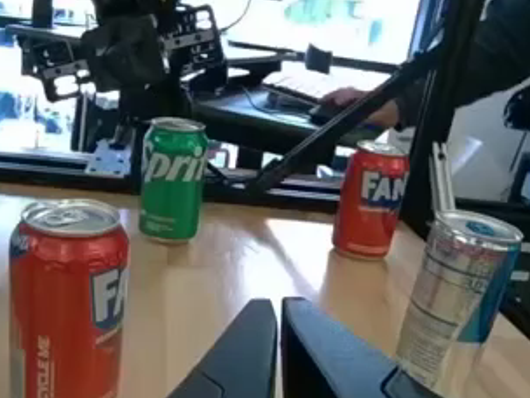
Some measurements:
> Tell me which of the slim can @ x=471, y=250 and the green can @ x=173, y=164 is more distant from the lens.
The green can is further.
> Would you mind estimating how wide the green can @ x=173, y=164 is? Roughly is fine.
I'd say 6 centimetres.
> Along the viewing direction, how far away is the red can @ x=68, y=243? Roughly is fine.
It's 29 centimetres away.
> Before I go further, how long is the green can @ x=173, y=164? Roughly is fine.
It measures roughly 13 centimetres.
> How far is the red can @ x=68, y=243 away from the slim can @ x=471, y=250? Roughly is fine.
approx 23 centimetres
